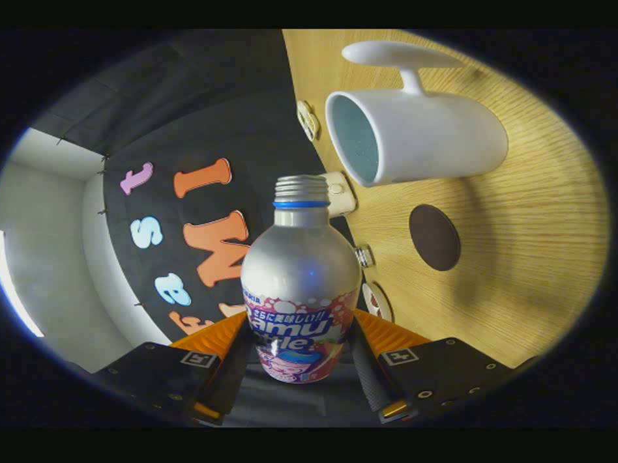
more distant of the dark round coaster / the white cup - the dark round coaster
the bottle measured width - 6.2 cm
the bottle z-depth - 9.4 cm
